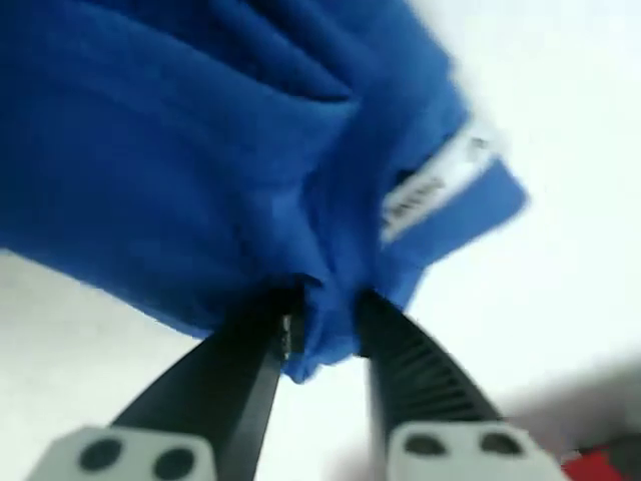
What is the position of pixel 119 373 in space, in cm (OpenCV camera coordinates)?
(-6.3, 4.5, 14.8)

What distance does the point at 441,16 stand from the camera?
10.5 cm

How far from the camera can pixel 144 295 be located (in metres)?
0.132

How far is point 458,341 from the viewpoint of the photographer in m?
0.143

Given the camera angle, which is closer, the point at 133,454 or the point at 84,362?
the point at 133,454

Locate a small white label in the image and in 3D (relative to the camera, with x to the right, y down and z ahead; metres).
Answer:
(431,186), at (0.029, -0.012, 0.112)

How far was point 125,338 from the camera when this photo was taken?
14.3 centimetres

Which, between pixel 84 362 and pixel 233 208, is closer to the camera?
pixel 233 208

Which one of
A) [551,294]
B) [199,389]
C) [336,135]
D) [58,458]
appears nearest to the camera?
[58,458]

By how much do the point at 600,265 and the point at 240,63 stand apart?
113 mm

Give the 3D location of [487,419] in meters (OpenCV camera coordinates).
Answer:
(0.031, 0.033, 0.082)

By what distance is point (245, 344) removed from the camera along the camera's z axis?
10.5cm

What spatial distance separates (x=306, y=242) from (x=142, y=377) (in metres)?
0.075

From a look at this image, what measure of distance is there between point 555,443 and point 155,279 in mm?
147

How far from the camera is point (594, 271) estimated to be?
0.132m

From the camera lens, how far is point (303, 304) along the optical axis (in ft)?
0.420

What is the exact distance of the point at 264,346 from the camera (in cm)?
10.5
